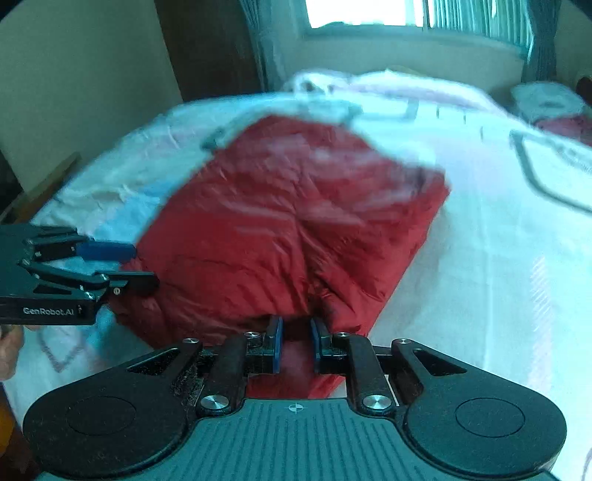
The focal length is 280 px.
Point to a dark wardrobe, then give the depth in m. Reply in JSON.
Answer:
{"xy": [207, 44], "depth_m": 1.605}

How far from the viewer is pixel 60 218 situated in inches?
15.17

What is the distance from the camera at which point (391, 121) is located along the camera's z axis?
410 mm

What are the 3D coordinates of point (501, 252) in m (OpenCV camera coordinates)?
(0.182, -0.002, 0.199)

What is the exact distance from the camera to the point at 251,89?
5.888ft

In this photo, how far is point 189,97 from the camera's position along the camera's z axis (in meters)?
2.04

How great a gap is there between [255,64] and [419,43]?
1142mm

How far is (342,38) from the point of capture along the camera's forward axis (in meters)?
1.37

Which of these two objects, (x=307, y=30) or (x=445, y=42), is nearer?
(x=445, y=42)

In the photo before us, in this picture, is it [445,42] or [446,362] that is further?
[445,42]

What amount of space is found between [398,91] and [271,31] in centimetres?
136.4

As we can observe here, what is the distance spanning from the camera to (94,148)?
1.56 meters

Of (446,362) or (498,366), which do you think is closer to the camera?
(446,362)

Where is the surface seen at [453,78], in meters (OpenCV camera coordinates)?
(0.988, -1.114, 1.281)

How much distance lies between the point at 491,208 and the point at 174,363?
0.993 ft

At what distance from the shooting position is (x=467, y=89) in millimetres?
610

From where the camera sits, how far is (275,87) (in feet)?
5.43

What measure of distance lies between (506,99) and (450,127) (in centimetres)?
144.3
